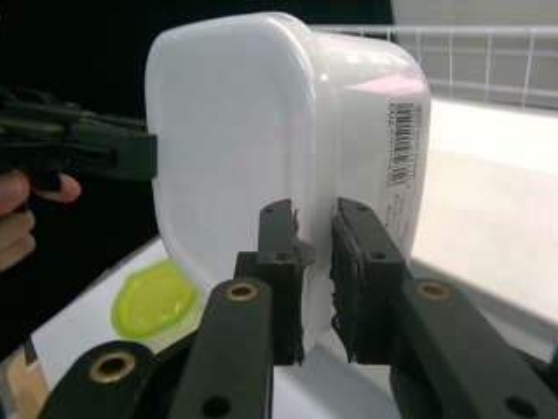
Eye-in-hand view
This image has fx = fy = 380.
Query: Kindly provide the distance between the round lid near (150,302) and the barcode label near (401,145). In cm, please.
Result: approx. 43 cm
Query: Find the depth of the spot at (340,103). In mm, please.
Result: approx. 114 mm
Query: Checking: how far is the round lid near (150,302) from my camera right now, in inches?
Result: approx. 19 in
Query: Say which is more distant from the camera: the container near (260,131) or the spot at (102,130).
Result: the spot at (102,130)
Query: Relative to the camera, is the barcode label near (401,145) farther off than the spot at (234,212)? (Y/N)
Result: N
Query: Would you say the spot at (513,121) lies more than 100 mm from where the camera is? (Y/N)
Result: Y
